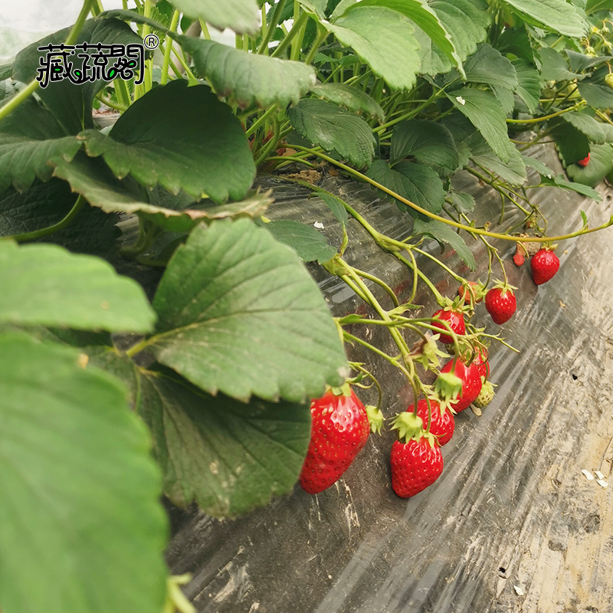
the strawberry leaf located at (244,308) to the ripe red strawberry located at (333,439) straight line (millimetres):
128
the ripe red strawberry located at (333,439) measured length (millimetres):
54
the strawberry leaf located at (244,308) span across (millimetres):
73
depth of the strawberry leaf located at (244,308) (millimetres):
279
